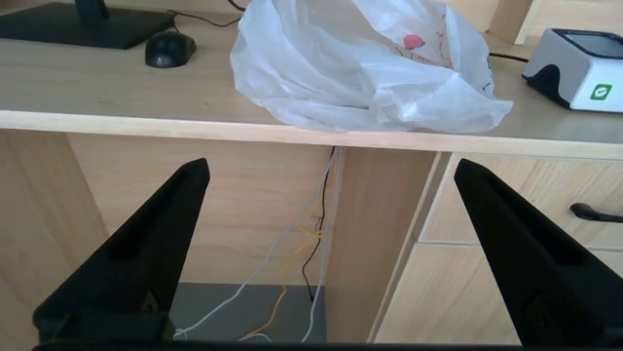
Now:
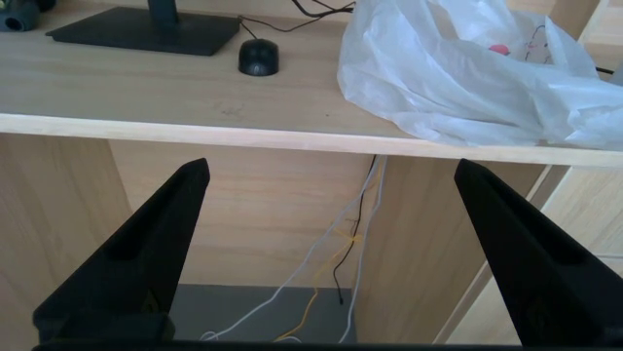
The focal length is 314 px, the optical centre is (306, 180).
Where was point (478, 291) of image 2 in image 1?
[396, 284]
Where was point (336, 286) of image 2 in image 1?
[305, 283]
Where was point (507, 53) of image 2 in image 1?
[421, 43]
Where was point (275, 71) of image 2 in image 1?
[183, 63]
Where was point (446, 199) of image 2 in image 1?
[379, 192]
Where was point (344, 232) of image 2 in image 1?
[306, 228]
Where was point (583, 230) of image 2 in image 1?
hidden
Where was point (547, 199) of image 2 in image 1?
[439, 186]
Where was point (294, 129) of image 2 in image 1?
[161, 115]
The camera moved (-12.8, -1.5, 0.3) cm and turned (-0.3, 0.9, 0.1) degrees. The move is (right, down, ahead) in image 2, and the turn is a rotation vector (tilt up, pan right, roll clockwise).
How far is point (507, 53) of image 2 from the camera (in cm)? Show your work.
Match in image 1: (421, 43)
Lens distortion: small
With the camera's turn undone = (421, 43) rotated by (0.3, -0.9, -0.1) degrees = (415, 42)
Shift in x = 415 − 507 = -92 px
Pixels from centre = 415 − 306 = 109 px
Depth = (focal length × move right − pixels from centre × move ahead) ÷ shift = (314 × (-12.8) − 109 × 0.3) ÷ (-92) = (-4019.2 − 32.7) ÷ (-92) = -4051.9 ÷ (-92) = 44.0 cm
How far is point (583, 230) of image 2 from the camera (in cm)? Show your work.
Match in image 1: hidden, so can't triangulate
Depth ≈ 36.9 cm
